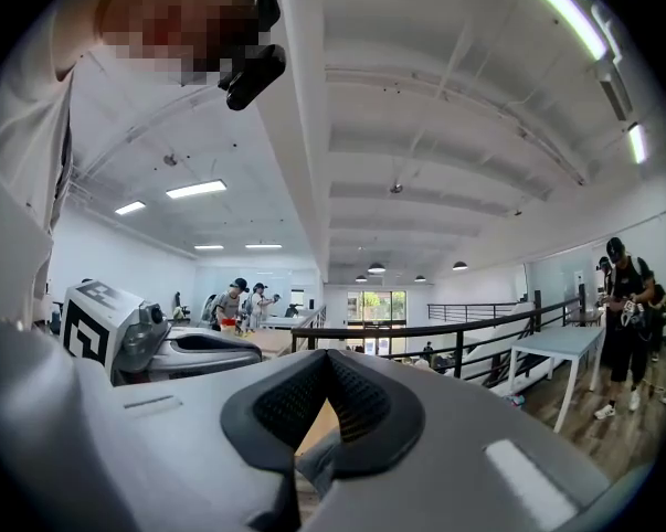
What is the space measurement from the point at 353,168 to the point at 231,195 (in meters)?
2.994

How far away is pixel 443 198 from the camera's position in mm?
3626

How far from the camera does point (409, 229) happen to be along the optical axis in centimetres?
491.5

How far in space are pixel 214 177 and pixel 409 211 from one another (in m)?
4.889

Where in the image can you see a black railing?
(440,333)

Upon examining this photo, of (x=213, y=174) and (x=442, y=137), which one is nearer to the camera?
(x=442, y=137)

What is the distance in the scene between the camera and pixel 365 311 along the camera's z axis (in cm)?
651.0

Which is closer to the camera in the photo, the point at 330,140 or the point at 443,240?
the point at 330,140

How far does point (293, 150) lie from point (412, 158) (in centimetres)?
235.5

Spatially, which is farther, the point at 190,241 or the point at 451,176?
the point at 190,241

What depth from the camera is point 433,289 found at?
6718 millimetres

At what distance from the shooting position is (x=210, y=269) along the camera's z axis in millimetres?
5911

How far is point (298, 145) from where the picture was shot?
0.892 meters

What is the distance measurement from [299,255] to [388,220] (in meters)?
3.310

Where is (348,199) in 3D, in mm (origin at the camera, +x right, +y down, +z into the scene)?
(384, -1638, 3932)

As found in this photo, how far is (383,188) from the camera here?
11.546 ft

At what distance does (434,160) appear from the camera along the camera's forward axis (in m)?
2.327

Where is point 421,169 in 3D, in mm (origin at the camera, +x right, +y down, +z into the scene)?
(1717, -1865, 2772)
